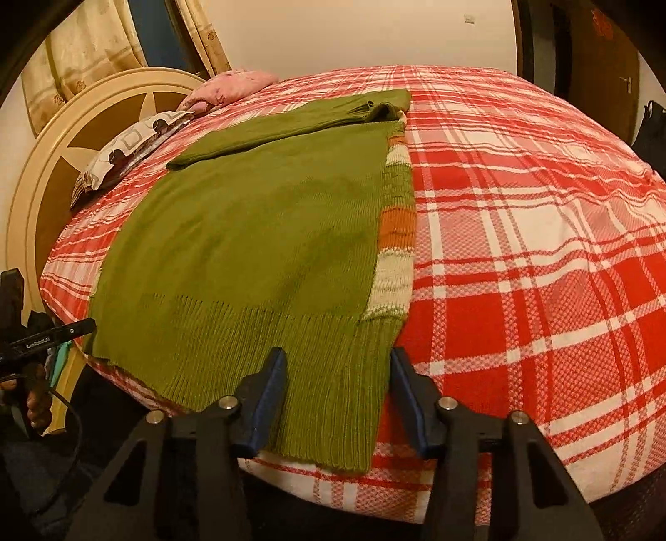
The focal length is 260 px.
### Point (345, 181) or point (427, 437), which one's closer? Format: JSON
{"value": "point (427, 437)"}

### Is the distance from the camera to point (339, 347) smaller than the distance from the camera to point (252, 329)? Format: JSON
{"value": true}

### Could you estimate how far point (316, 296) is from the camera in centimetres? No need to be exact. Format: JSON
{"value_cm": 14}

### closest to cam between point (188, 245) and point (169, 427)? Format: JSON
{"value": "point (169, 427)"}

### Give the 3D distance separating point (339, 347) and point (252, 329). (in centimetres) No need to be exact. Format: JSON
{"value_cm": 6}

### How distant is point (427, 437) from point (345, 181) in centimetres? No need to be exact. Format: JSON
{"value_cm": 18}

